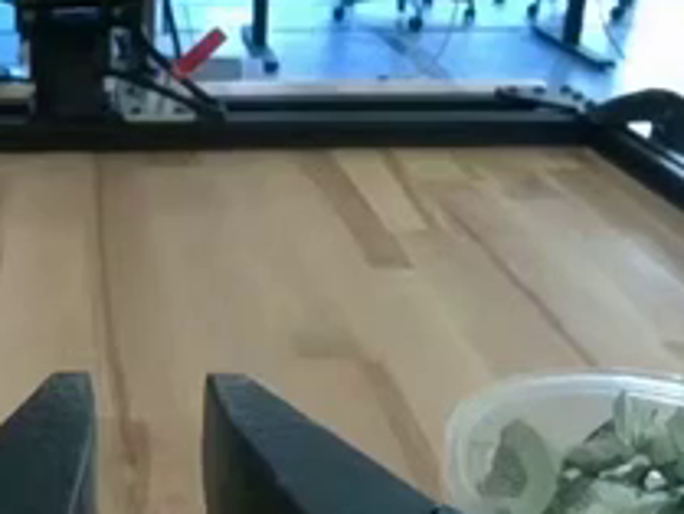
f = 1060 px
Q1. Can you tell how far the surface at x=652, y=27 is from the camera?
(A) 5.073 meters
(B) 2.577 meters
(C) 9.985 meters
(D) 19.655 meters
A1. (A) 5.073 meters

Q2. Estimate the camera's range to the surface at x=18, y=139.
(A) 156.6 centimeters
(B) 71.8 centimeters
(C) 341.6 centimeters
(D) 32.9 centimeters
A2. (B) 71.8 centimeters

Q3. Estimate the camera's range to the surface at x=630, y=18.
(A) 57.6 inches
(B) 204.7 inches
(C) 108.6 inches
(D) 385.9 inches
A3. (B) 204.7 inches

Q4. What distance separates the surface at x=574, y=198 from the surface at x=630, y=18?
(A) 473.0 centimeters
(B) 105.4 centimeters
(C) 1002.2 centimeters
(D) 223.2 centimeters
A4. (A) 473.0 centimeters

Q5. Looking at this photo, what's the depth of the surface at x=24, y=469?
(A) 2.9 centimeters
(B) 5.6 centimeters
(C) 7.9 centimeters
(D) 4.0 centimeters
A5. (C) 7.9 centimeters

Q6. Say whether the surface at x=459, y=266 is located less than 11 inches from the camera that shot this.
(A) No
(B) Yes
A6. (A) No

